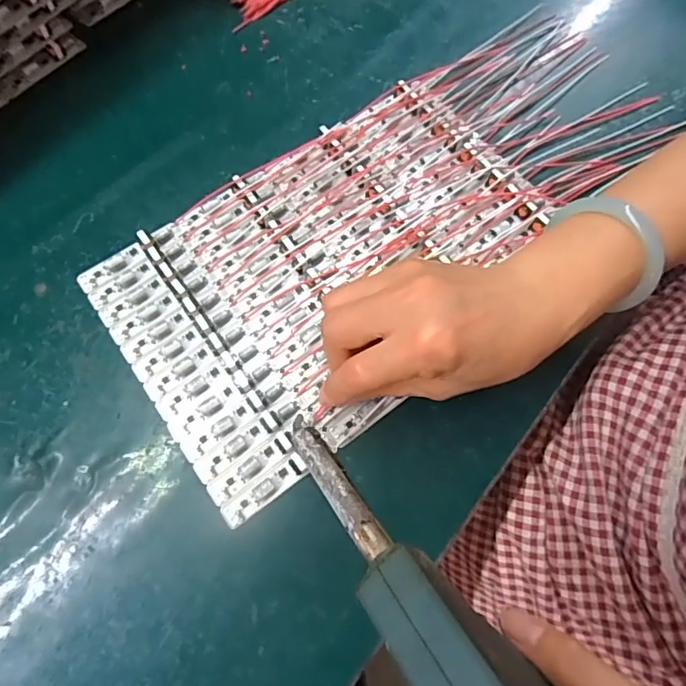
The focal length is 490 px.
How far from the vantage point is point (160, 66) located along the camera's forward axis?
37.4cm

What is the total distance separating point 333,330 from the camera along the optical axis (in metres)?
0.247

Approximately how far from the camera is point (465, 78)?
38.1 centimetres

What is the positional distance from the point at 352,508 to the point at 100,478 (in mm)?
161

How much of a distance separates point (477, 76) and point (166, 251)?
28.0cm

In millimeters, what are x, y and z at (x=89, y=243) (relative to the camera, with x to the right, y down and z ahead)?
(-174, -69, 325)

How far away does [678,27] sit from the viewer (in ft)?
1.353

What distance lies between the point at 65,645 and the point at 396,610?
0.198 m

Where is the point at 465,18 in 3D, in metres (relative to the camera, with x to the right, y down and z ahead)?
(0.104, -0.278, 0.406)

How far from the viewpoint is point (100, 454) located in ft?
0.942

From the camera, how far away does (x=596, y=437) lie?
0.354 m

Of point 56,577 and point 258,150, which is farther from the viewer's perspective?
point 258,150

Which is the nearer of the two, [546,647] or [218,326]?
[546,647]

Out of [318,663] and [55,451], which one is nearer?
[318,663]

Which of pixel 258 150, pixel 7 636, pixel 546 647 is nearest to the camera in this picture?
pixel 546 647

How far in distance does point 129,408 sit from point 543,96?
38.5 cm

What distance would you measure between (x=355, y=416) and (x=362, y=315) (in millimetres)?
83

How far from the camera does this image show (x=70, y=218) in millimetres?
331

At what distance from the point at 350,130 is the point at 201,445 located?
24.1 cm

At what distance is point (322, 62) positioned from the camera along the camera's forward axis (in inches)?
15.10

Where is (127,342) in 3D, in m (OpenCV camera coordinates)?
(-0.137, -0.001, 0.306)

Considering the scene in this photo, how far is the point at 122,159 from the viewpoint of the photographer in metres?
0.346

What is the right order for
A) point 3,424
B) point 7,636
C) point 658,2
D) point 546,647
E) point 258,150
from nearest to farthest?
point 546,647
point 7,636
point 3,424
point 258,150
point 658,2
